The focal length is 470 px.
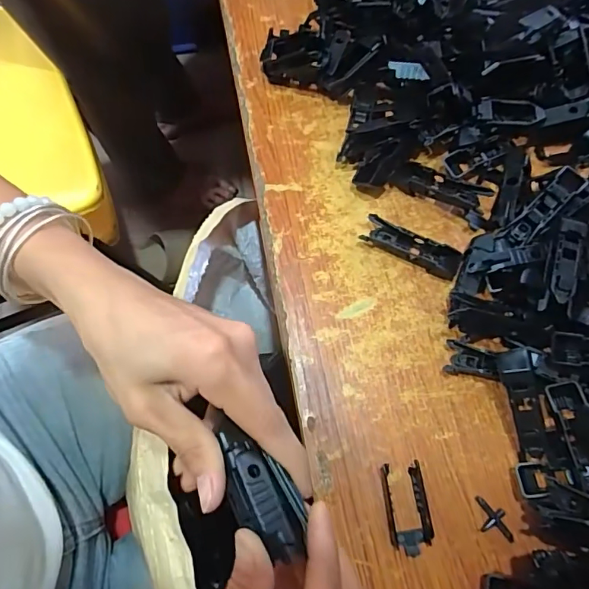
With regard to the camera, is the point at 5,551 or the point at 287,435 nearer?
the point at 287,435

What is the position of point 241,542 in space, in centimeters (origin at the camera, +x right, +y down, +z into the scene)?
(-2.1, 9.9, 18.9)

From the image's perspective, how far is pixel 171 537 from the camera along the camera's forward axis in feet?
0.841

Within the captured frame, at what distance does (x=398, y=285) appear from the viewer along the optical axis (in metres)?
0.323

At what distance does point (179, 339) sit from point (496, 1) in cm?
31.7

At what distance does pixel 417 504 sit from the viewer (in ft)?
0.900

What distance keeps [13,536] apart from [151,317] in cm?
18.0

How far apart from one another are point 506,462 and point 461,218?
166mm

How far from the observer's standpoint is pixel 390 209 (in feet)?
1.120

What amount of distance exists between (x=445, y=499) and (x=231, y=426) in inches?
5.87

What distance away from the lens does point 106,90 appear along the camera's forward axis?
67.6 cm

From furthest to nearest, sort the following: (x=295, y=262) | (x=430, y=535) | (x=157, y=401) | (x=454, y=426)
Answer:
1. (x=295, y=262)
2. (x=454, y=426)
3. (x=430, y=535)
4. (x=157, y=401)

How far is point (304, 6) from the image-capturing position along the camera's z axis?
0.395 meters

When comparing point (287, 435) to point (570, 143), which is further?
point (570, 143)

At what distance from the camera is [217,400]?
204 mm

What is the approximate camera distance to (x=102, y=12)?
0.583m

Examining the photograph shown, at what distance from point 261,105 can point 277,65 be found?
1.23 inches

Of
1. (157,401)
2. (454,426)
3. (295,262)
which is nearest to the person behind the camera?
(157,401)

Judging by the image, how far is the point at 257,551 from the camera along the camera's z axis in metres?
0.188

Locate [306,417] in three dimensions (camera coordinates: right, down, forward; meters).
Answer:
(0.008, 0.077, 0.295)

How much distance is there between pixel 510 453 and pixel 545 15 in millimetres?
288

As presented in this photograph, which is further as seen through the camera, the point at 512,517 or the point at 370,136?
the point at 370,136

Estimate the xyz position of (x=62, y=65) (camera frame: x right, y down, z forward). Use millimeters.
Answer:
(-298, -293, 605)
